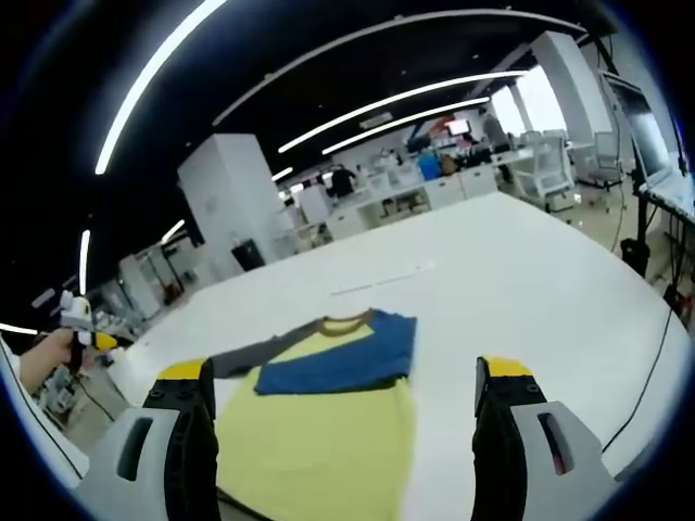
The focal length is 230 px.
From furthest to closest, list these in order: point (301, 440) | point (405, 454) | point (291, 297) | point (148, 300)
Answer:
point (148, 300) > point (291, 297) > point (301, 440) > point (405, 454)

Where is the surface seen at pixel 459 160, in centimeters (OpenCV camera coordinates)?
(127.2, -110.5, 211.3)

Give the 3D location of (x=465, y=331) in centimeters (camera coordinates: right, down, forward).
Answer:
(19.8, 11.4, 32.5)

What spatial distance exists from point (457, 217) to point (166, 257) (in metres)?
8.673

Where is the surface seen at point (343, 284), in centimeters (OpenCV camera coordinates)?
(0.1, 7.2, 70.3)

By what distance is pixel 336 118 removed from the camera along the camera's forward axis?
444.5 centimetres

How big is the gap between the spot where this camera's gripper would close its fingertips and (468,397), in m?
0.204

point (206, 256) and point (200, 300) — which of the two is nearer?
point (200, 300)

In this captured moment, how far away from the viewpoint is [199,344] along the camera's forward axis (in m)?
0.699

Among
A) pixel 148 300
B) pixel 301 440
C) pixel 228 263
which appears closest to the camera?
pixel 301 440

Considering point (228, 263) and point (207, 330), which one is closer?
point (207, 330)

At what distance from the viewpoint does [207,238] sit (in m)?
3.180

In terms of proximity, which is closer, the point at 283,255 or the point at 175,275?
the point at 283,255

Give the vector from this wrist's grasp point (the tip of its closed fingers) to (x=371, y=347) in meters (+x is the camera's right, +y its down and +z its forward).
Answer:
(0.039, 0.098, 0.258)

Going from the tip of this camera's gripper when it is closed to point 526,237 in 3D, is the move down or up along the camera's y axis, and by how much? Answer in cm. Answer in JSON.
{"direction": "up", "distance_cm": 12.0}

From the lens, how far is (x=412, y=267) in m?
0.622

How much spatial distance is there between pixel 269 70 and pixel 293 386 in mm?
3048

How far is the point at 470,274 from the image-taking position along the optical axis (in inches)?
18.26

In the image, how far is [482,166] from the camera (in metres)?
1.925

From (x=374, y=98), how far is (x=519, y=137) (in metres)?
3.109

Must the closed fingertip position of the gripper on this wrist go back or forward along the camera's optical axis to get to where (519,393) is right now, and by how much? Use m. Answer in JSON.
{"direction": "back", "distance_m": 0.064}

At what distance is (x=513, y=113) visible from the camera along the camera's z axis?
465.8 centimetres

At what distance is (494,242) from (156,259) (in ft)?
28.598

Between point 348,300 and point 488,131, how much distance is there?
4828 mm

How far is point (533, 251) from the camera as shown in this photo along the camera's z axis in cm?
40.6

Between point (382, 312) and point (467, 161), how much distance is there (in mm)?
2429

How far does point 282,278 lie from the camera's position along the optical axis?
104.9 centimetres
